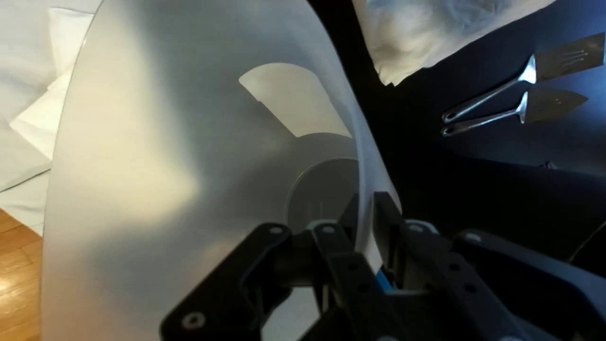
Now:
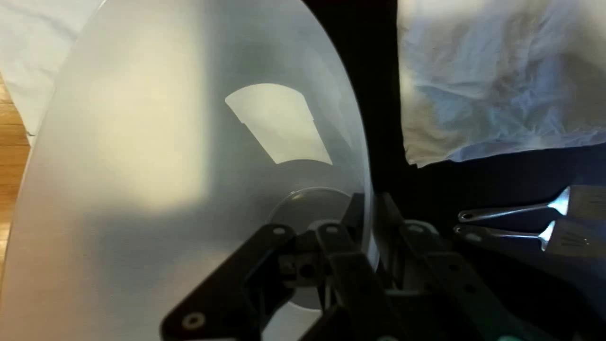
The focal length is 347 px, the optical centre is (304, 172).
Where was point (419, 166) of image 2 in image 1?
[395, 83]
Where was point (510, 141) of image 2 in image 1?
[475, 29]
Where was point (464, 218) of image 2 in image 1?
[447, 119]
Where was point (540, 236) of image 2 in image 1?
[518, 110]
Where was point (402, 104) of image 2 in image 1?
[362, 25]
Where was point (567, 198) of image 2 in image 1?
[534, 66]
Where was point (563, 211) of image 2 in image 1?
[533, 80]
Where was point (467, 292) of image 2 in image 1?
on the gripper
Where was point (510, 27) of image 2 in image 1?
out of view
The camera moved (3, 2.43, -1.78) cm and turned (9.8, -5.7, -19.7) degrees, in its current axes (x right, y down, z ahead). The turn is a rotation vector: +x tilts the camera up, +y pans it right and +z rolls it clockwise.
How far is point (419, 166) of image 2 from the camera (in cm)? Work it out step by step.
Same point in image 1: (395, 83)
Lens distortion: small
With the camera's turn undone = (395, 83) rotated by (-9.8, 5.7, 19.7) degrees = (445, 183)
Shift in x = 445 - 419 = 26 px
Pixels from centre = 445 - 304 = 141 px
Depth = (focal length × move right - pixels from centre × move ahead) / shift = (347 × 3 - 141 × (-1.78)) / 26 = (1041 - (-250.98)) / 26 = 1291.98 / 26 = 49.7 cm
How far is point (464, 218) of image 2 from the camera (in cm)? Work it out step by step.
Same point in image 1: (447, 119)
Lens distortion: small
With the camera's turn undone = (447, 119) rotated by (-9.8, 5.7, 19.7) degrees = (489, 236)
Shift in x = 489 - 464 = 25 px
Pixels from centre = 489 - 304 = 185 px
Depth = (focal length × move right - pixels from centre × move ahead) / shift = (347 × 3 - 185 × (-1.78)) / 25 = (1041 - (-329.3)) / 25 = 1370.3 / 25 = 54.8 cm
